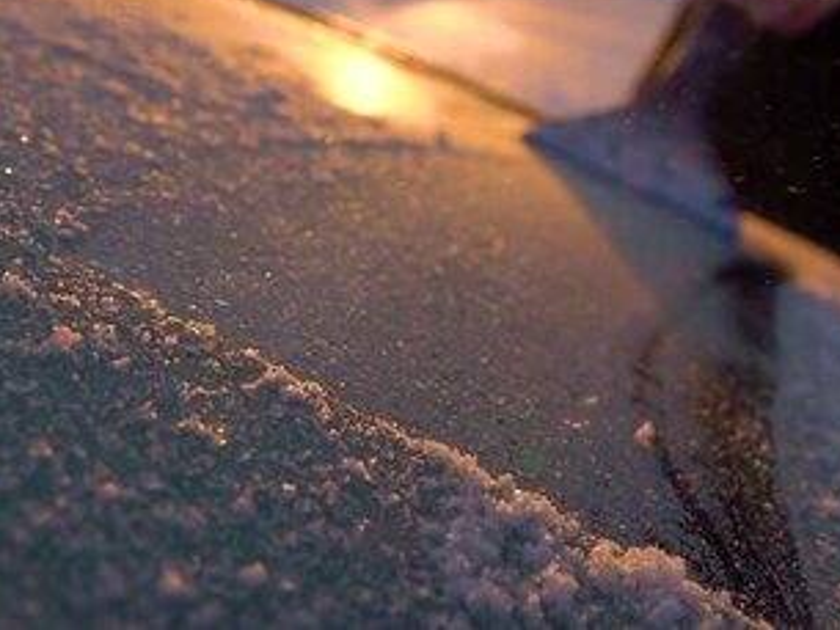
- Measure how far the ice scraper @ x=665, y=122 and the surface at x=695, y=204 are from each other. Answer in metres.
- Close to 0.056 metres.
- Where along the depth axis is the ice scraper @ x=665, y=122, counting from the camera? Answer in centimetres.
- 68.5 centimetres or so.
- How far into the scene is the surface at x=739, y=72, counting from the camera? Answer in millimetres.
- The depth is 669 millimetres.
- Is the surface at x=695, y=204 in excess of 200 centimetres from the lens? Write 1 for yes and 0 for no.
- 0
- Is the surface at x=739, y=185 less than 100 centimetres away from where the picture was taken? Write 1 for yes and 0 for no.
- 1
